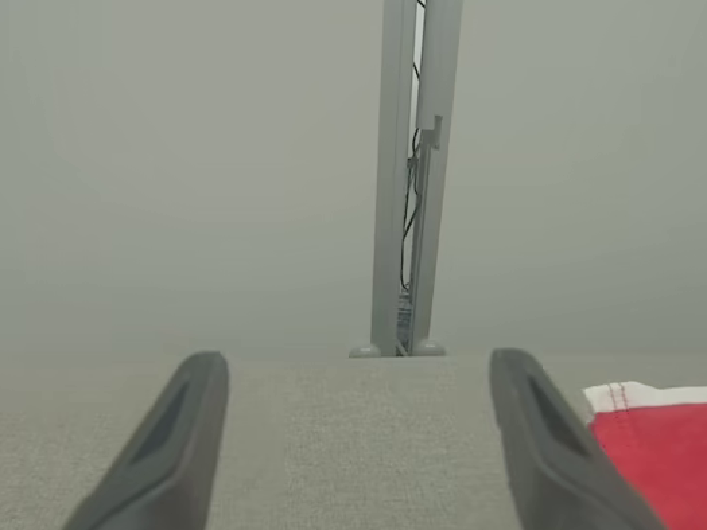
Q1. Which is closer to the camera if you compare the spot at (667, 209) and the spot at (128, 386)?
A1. spot at (128, 386)

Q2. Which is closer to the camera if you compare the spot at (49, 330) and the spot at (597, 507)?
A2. spot at (597, 507)

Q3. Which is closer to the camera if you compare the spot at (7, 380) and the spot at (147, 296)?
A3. spot at (7, 380)

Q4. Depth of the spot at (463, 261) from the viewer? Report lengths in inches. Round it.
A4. 29

